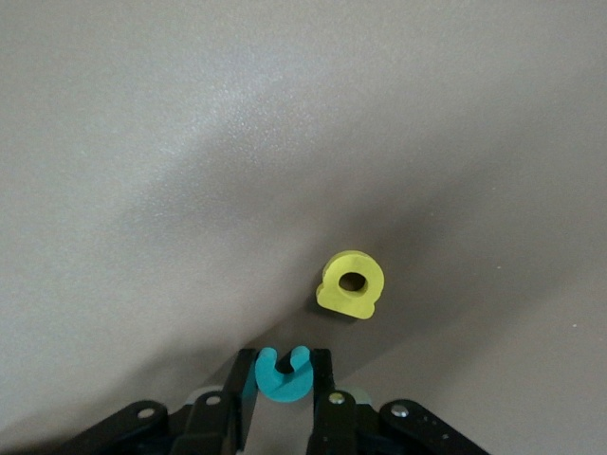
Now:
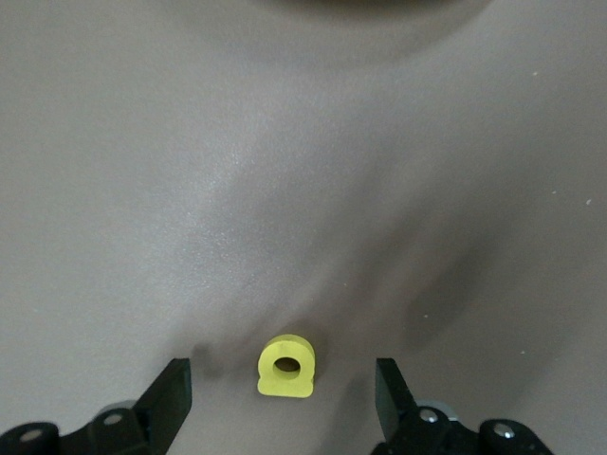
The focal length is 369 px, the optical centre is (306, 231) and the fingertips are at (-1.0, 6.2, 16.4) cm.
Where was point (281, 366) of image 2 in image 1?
[347, 282]
